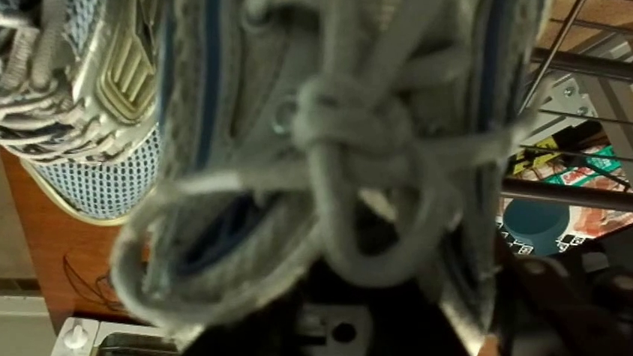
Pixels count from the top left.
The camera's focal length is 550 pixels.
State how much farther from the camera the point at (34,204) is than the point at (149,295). Depth-wise, the point at (34,204) exceeds the point at (149,295) by 74.8cm.
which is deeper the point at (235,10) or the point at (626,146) Of the pair the point at (235,10) and the point at (626,146), the one farther out is the point at (626,146).
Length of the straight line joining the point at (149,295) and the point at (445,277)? The point at (149,295) and the point at (445,277) sit about 5.8cm from each other.
